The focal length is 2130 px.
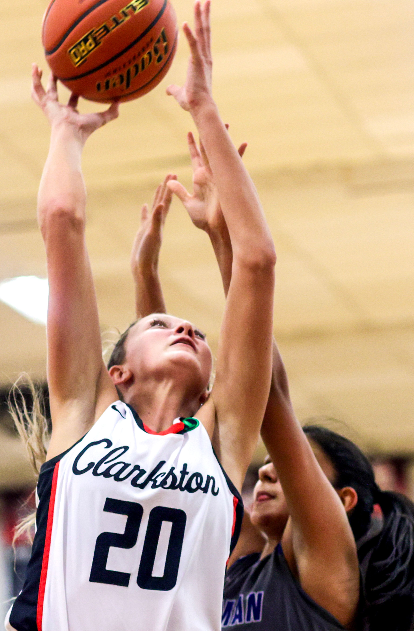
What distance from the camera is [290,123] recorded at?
909 centimetres

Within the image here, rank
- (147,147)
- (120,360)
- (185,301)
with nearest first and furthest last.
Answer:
(120,360) < (147,147) < (185,301)

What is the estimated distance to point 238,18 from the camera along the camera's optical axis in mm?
7772

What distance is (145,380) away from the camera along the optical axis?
4328mm

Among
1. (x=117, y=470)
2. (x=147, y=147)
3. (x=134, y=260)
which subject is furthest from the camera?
(x=147, y=147)

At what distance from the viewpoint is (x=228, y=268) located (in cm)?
450

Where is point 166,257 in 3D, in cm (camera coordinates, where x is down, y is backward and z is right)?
(-31, -1152, -22)

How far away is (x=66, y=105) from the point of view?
4.59m

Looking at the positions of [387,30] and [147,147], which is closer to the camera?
[387,30]

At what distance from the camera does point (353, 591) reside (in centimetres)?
474

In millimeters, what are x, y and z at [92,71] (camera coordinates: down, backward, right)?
(-535, -4666, -252)

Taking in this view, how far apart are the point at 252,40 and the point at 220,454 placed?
13.5 feet

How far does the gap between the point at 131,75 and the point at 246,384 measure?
0.91 m

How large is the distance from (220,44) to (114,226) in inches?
117

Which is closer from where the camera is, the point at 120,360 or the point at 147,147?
the point at 120,360

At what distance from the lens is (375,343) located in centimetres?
1448

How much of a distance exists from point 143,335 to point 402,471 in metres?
16.0

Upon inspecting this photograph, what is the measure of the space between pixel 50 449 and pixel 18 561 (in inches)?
597

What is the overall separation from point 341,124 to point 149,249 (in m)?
3.93

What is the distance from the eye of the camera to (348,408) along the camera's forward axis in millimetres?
17690

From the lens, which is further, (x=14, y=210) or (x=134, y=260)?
(x=14, y=210)

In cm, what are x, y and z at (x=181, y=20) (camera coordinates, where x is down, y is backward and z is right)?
(-111, -799, -10)

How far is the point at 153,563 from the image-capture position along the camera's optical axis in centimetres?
368
